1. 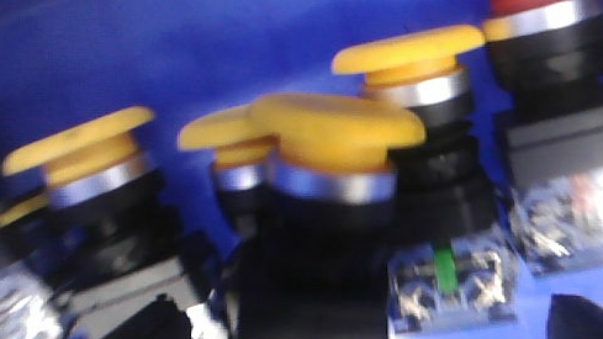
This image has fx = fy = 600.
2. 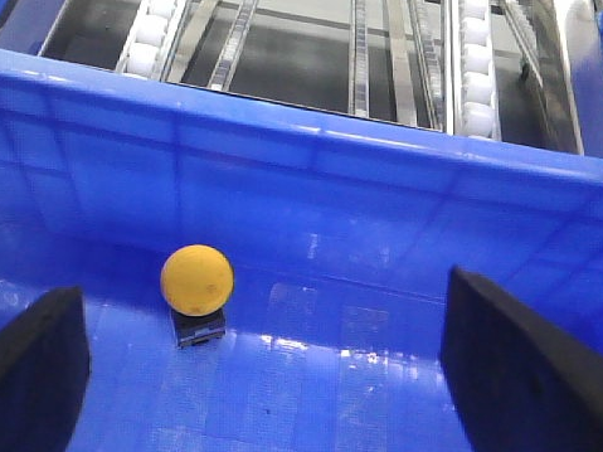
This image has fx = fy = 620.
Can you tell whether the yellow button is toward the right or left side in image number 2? Left.
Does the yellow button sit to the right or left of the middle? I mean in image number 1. Right.
